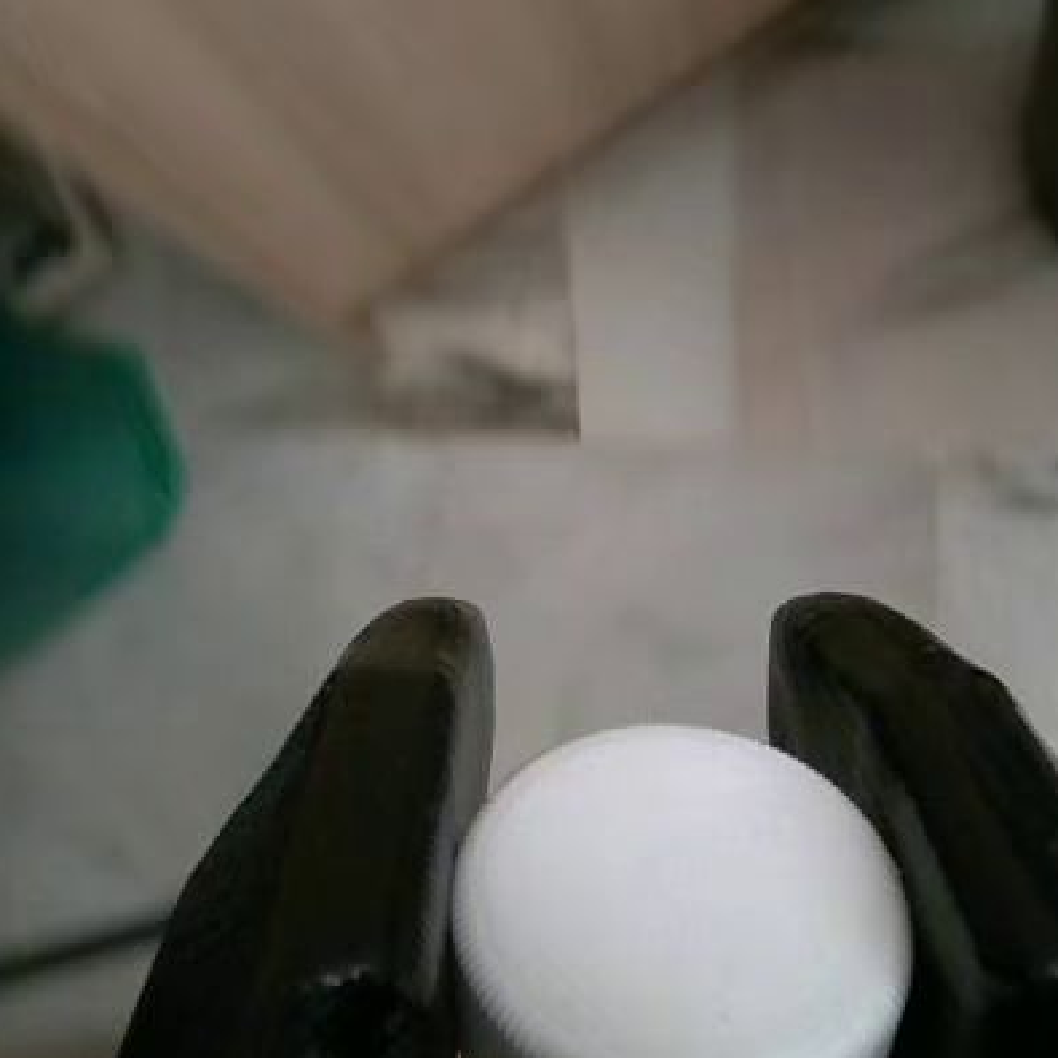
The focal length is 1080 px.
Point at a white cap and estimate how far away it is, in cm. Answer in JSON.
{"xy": [676, 920], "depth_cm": 6.3}
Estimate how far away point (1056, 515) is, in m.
0.656
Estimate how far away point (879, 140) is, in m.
0.787
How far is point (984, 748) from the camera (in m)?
0.067
